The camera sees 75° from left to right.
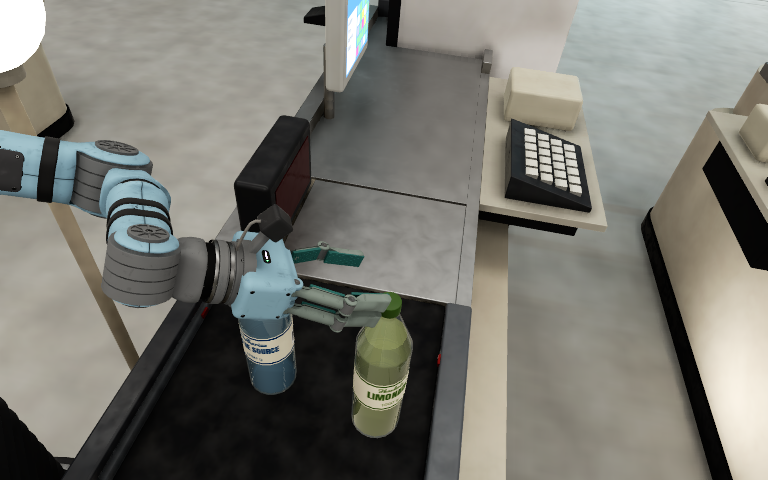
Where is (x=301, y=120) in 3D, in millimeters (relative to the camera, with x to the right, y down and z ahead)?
(-188, -272, 1141)

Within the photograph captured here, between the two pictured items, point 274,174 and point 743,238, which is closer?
point 274,174

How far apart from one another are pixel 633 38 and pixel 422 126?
4087 mm

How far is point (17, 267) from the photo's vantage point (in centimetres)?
211.7

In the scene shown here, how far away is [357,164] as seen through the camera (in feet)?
4.47

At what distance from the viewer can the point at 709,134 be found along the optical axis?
211.5 centimetres

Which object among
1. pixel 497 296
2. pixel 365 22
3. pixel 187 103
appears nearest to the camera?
pixel 497 296

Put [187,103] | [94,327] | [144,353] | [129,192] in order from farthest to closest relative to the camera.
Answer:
1. [187,103]
2. [94,327]
3. [144,353]
4. [129,192]

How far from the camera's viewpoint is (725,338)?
175.6 cm

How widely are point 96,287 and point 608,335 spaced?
1.87 m

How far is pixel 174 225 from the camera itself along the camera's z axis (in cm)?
237.3

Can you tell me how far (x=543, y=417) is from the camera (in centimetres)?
179.5

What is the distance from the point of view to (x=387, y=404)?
2.400ft

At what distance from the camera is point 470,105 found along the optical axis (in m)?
1.66

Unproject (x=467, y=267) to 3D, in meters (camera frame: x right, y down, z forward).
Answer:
(0.185, 0.061, 1.109)

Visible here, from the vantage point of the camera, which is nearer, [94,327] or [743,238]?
[743,238]

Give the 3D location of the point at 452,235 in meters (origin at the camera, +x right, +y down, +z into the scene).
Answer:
(0.161, -0.011, 1.179)

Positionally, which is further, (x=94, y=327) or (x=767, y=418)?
(x=94, y=327)

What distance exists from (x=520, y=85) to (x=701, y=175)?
1110mm

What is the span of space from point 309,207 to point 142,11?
13.135ft

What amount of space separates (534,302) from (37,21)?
1956mm

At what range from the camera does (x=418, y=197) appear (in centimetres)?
128.9

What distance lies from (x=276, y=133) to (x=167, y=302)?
124.7 cm
